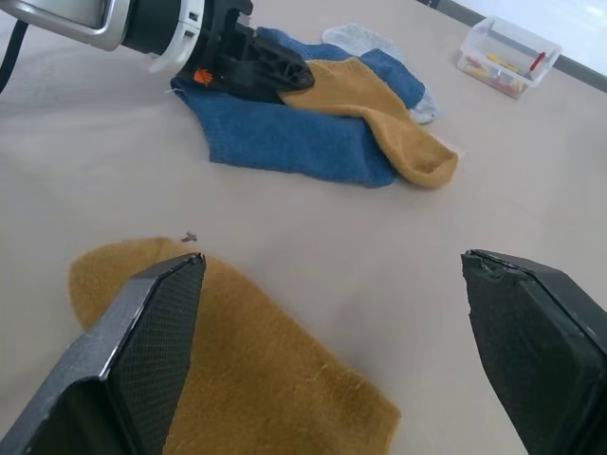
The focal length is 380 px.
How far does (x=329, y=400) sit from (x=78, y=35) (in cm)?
23.8

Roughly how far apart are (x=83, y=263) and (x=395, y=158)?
21.1 centimetres

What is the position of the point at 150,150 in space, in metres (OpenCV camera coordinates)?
(-0.095, -0.050, 0.240)

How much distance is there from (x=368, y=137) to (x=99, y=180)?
186 mm

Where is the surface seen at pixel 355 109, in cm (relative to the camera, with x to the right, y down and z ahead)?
(4.4, -9.0, 28.3)

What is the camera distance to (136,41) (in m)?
0.232

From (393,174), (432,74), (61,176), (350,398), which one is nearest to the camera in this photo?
(350,398)

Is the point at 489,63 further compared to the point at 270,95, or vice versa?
the point at 489,63

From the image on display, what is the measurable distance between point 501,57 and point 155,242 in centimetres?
52.4

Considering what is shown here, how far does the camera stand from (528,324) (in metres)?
0.069

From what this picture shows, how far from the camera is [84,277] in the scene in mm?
155

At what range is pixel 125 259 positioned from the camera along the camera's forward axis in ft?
0.533

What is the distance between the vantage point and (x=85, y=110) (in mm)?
250

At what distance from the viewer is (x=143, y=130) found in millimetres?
251

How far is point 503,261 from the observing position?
0.084 metres

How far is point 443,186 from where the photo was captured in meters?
0.292

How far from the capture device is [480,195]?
29.6cm

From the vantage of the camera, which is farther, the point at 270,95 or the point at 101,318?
the point at 270,95

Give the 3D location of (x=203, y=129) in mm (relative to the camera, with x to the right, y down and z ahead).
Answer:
(-63, -67, 252)

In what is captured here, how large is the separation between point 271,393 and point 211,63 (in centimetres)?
21.4

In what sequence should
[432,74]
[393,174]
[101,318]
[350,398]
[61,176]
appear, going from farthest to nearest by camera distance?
1. [432,74]
2. [393,174]
3. [61,176]
4. [350,398]
5. [101,318]

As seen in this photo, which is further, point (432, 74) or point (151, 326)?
point (432, 74)

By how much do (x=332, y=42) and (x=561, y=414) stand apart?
42.2cm
